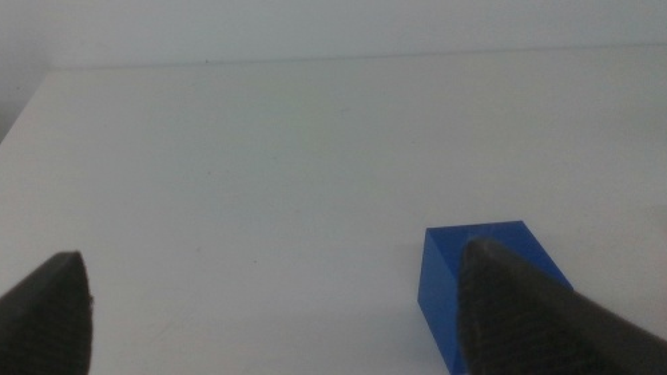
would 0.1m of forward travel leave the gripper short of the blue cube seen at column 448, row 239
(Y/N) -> Y
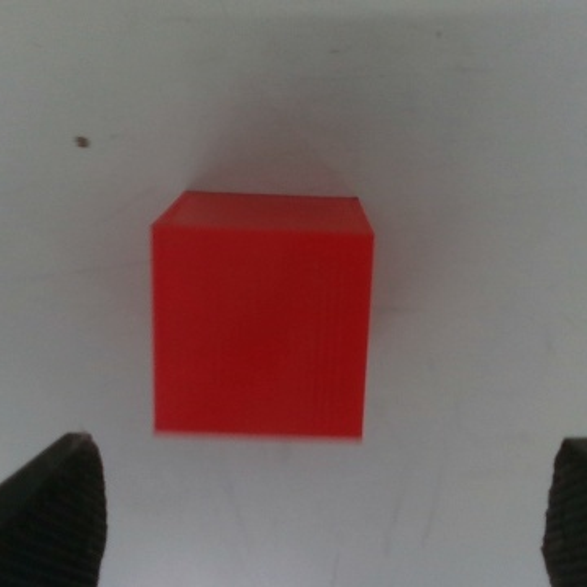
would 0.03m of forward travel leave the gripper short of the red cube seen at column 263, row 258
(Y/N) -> Y
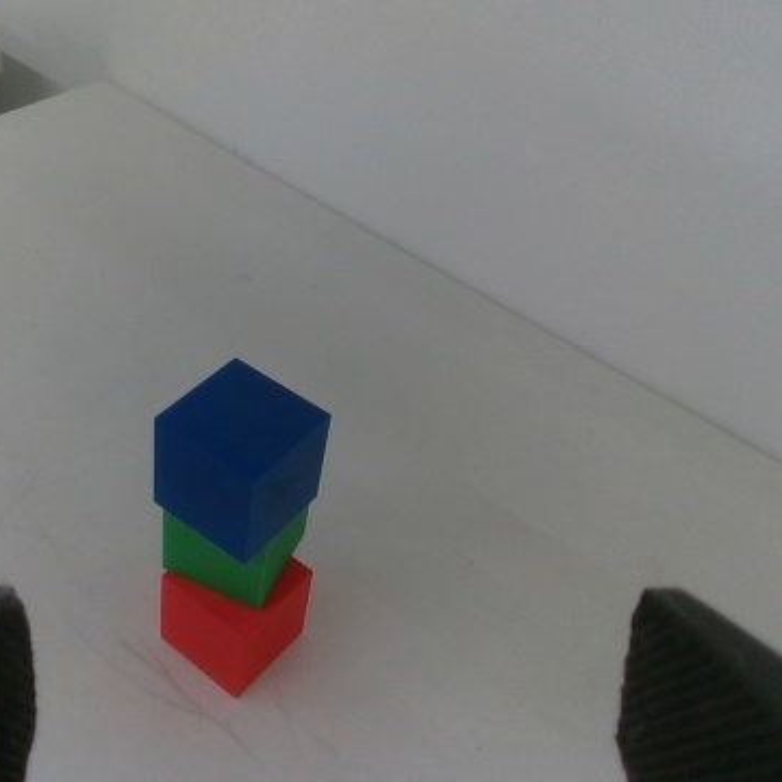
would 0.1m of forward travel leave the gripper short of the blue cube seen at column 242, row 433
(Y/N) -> Y
